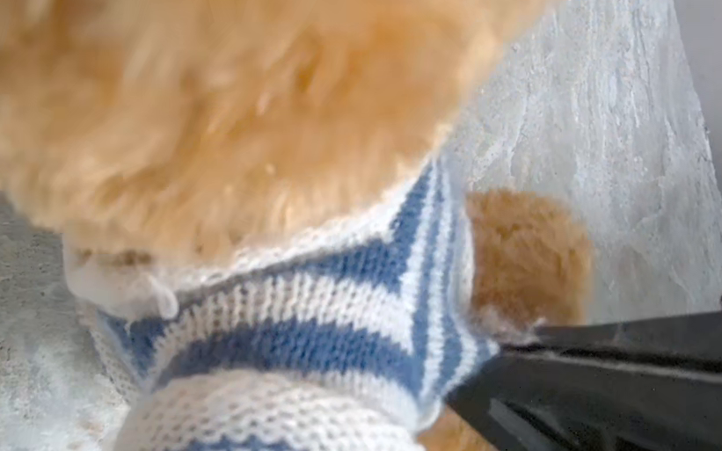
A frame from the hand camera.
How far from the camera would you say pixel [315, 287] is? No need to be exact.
Roughly 9 centimetres.
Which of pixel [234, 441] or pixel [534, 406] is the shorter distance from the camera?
Pixel [234, 441], I think.
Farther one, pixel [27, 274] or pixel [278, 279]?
Pixel [27, 274], it's more distant.
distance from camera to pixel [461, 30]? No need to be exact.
Somewhere near 7 centimetres.
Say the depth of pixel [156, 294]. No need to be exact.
Approximately 9 centimetres.
